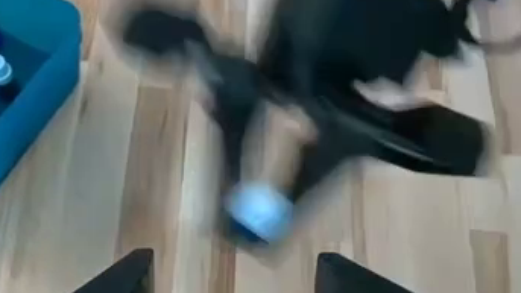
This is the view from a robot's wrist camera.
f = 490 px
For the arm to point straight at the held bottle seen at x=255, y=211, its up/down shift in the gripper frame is 4.4 cm down.
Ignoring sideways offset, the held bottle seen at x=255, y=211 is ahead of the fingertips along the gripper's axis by 14.6 cm.
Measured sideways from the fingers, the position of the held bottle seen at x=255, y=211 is 1.9 cm to the right.
